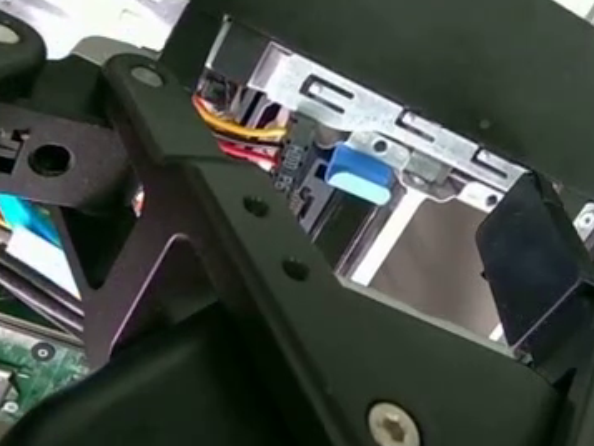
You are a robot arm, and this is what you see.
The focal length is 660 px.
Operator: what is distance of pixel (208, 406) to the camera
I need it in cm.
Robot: 6.8 centimetres
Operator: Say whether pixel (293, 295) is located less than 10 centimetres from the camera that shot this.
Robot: yep
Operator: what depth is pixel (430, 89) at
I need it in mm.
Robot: 142 millimetres
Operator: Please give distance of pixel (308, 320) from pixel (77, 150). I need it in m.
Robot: 0.051 metres
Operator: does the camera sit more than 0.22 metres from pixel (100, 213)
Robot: nope
